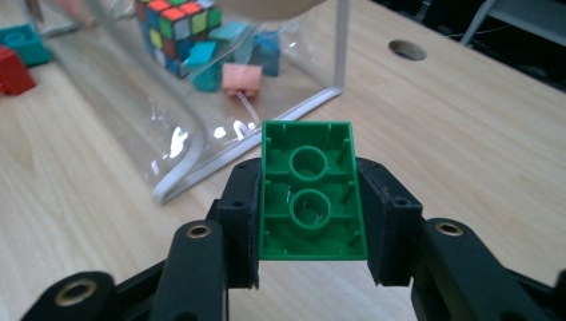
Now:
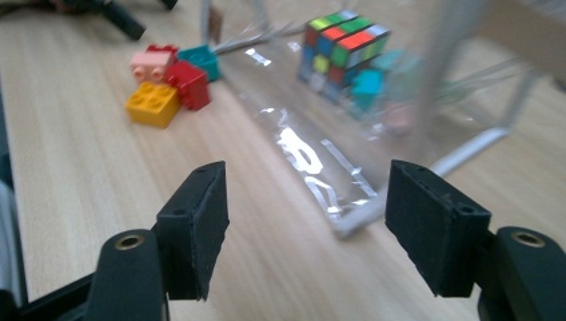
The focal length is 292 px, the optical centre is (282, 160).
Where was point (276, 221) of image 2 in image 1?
[94, 196]
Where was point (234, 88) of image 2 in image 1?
[67, 71]
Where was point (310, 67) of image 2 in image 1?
[149, 43]
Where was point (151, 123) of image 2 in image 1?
out of view
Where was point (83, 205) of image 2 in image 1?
out of view
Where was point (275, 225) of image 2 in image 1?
[91, 200]
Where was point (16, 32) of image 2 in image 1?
out of view
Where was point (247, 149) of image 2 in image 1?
[73, 129]
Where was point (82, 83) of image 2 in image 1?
out of view
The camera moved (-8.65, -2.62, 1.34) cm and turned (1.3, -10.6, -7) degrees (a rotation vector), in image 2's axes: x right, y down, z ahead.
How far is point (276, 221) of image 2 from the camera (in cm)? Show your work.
Same point in image 1: (94, 196)
Lens distortion: small
Without the rotation = (94, 196) rotated by (-1.3, 10.6, 7) degrees = (160, 181)
Shift in x = 160 − 276 = -116 px
Pixels from centre = 160 − 282 = -122 px
Depth = (focal length × move right − pixels from centre × move ahead) ÷ shift = (292 × (-8.65) − (-122) × 1.34) ÷ (-116) = (-2525.8 − (-163.48)) ÷ (-116) = -2362.32 ÷ (-116) = 20.4 cm
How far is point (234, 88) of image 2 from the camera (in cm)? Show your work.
Same point in image 1: (67, 71)
Lens distortion: small
Without the rotation = (67, 71) rotated by (-1.3, 10.6, 7) degrees = (152, 67)
Shift in x = 152 − 234 = -82 px
Pixels from centre = 152 − 282 = -130 px
Depth = (focal length × move right − pixels from centre × move ahead) ÷ shift = (292 × (-8.65) − (-130) × 1.34) ÷ (-82) = (-2525.8 − (-174.2)) ÷ (-82) = -2351.6 ÷ (-82) = 28.7 cm
